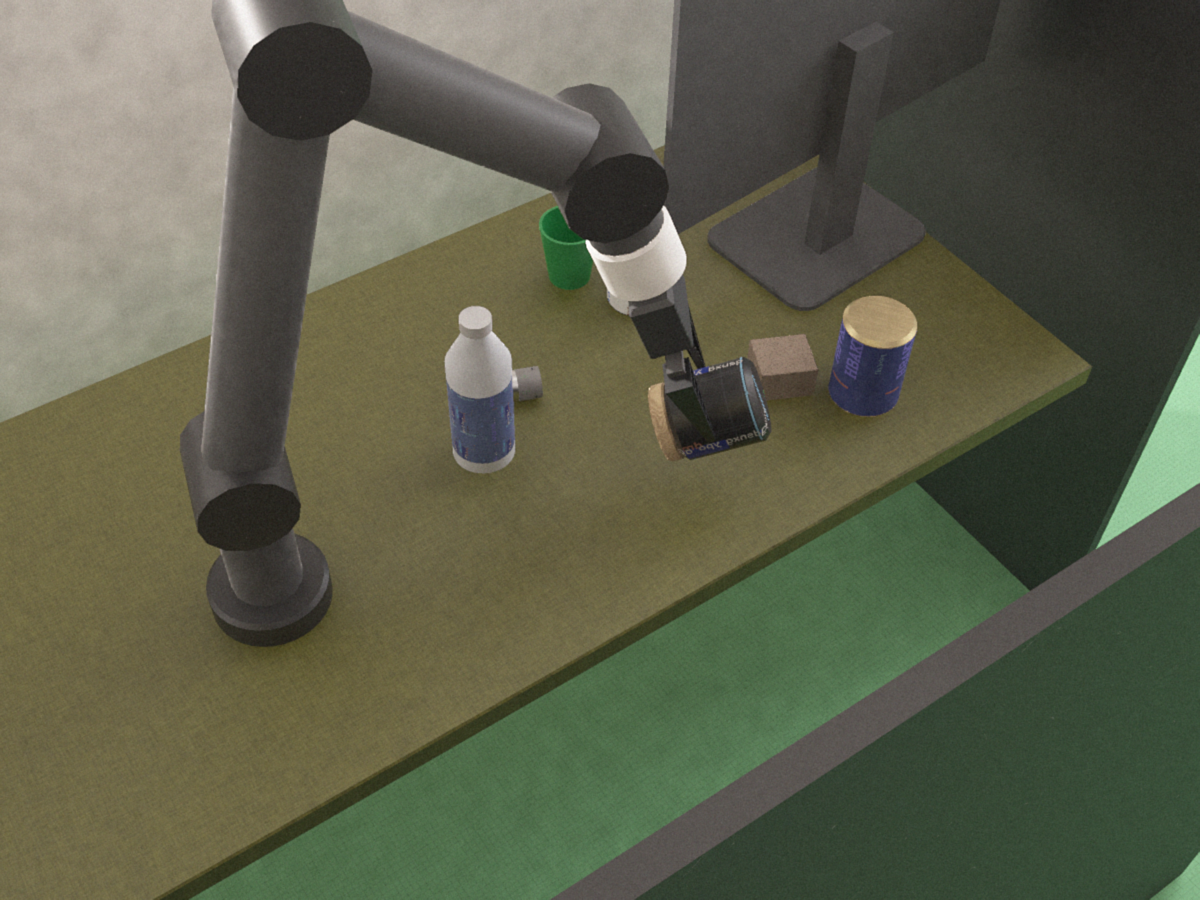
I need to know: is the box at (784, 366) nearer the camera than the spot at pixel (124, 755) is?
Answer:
No.
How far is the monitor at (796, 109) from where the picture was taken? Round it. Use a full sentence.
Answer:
From the lens, the monitor at (796, 109) is about 1.5 m away.
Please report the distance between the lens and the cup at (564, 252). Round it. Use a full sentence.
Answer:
From the look of it, the cup at (564, 252) is 1.5 m from the camera.
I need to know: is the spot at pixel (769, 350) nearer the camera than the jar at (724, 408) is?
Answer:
No.
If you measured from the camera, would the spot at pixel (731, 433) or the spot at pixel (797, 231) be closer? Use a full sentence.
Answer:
Of the spot at pixel (731, 433) and the spot at pixel (797, 231), nearest the camera position is the spot at pixel (731, 433).
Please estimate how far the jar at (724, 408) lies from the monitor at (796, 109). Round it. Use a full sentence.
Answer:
As the crow flies, the jar at (724, 408) to the monitor at (796, 109) is 0.4 m.
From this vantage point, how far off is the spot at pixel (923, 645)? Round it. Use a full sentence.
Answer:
The spot at pixel (923, 645) sits 2.0 m from the camera.
